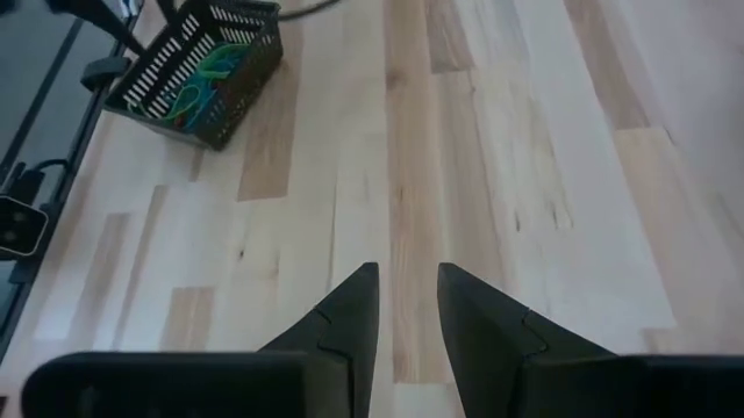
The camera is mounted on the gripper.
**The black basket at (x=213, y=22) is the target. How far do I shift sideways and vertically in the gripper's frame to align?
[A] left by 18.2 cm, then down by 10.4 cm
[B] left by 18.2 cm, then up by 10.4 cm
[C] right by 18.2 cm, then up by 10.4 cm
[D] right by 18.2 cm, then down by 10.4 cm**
[B] left by 18.2 cm, then up by 10.4 cm

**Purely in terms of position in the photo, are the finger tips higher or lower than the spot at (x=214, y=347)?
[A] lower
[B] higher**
[B] higher

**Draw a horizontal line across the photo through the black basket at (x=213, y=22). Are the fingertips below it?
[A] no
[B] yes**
[B] yes

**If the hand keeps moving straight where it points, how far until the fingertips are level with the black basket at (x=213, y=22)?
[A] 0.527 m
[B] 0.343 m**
[B] 0.343 m

